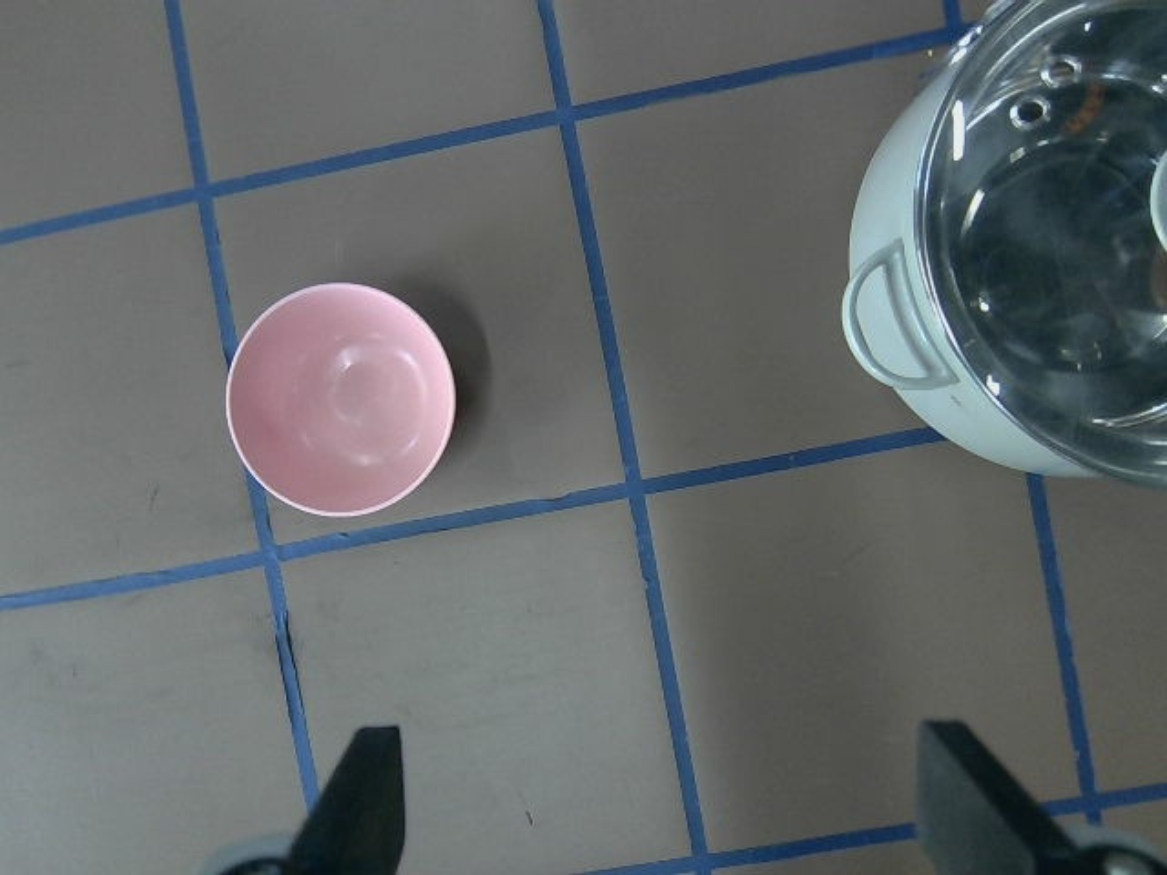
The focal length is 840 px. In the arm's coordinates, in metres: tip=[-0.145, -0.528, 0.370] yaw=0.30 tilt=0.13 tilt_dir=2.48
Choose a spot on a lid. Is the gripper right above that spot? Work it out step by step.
Lid: pixel (1043, 256)
Spot straight below the gripper: (654, 533)
Offset right in the picture ≈ 0.220 m
Offset up in the picture ≈ 0.159 m
Picture right, in the arm's axes = (cos(yaw), sin(yaw)) = (cos(0.30), sin(0.30)) = (0.955, 0.296)
Picture up, in the arm's axes = (-sin(yaw), cos(yaw)) = (-0.296, 0.955)
Move = offset right · picture right + offset up · picture up = 0.220 · (0.955, 0.296) + 0.159 · (-0.296, 0.955) = (0.163, 0.217) m
Target = tip + move = (-0.145, -0.528) + (0.163, 0.217) = (0.018, -0.311) m
Distance to move = √(0.163² + 0.217²) = 0.271 m
Lined up (within 0.02 m)? 0.271 ≥ 0.02, so no
